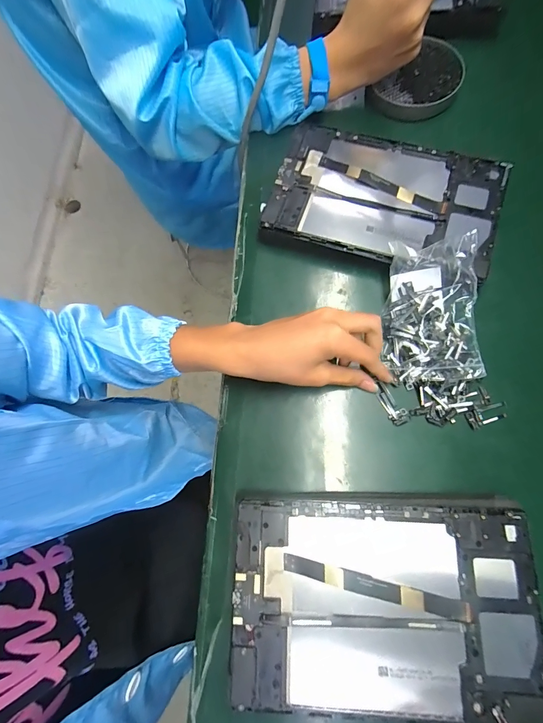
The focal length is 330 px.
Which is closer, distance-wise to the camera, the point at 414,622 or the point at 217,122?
the point at 414,622

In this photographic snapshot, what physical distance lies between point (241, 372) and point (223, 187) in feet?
1.640

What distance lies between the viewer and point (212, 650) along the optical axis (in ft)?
0.921

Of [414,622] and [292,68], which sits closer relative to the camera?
[414,622]

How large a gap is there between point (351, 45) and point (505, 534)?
0.509m

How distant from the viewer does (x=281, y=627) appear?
0.858ft

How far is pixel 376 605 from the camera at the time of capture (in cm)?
26.1

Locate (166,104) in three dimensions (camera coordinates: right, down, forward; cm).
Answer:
(-12.2, -29.8, 38.1)

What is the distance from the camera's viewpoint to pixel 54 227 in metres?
1.397

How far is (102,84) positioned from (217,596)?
0.564 m

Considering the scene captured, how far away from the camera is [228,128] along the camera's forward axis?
0.409 m

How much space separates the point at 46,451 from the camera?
0.718 feet

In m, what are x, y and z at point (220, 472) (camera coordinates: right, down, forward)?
(-0.050, 0.110, 0.323)

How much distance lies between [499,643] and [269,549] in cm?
18.7

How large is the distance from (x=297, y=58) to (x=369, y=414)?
43.9 centimetres

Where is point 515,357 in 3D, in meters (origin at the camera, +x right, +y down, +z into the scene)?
(0.297, -0.005, 0.400)

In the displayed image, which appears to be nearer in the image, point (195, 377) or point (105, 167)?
point (195, 377)

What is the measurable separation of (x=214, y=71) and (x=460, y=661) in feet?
2.031

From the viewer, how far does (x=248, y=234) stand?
1.276 ft

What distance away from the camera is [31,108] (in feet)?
3.968

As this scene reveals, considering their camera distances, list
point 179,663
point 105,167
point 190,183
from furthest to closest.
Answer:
point 105,167 > point 190,183 > point 179,663

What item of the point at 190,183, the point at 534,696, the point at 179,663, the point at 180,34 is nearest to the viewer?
the point at 534,696

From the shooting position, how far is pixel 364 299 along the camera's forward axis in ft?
1.208
